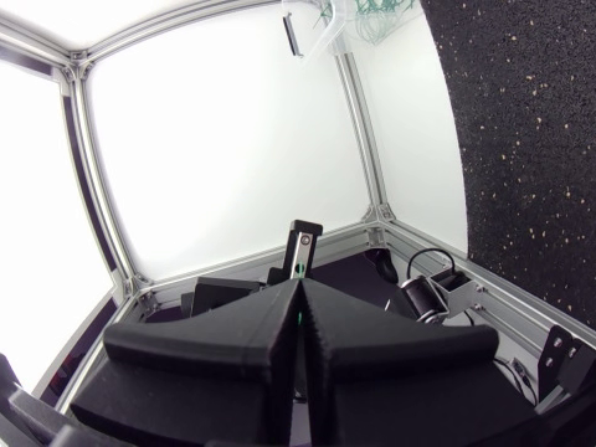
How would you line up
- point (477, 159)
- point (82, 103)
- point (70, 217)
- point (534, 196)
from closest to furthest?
1. point (534, 196)
2. point (477, 159)
3. point (70, 217)
4. point (82, 103)

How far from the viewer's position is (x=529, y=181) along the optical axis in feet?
0.867

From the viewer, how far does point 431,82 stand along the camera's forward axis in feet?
1.322

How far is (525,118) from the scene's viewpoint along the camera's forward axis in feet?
0.776

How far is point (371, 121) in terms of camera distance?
69.6cm

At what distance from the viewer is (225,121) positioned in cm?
68.3

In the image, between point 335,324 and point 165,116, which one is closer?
point 335,324

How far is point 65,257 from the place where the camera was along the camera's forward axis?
49.0 centimetres

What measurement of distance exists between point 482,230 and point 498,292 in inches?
4.14

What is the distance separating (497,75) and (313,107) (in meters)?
0.519

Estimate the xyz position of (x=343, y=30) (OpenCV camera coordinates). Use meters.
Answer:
(0.070, -0.302, 0.364)

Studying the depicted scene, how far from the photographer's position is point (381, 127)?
653 millimetres

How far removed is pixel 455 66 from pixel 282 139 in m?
0.483

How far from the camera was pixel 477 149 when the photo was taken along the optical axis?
0.345m

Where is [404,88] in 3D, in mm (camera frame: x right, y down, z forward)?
(214, -270, 494)

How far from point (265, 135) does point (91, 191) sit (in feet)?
1.680

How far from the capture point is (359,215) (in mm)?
806

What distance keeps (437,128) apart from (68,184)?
85.0cm

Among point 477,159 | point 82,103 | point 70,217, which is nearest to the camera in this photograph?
point 477,159

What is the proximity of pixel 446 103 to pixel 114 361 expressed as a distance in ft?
1.636

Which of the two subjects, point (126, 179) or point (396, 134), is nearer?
point (396, 134)

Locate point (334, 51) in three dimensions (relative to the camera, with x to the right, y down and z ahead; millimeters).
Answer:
(75, -355, 504)

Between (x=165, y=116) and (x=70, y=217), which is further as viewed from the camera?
(x=165, y=116)
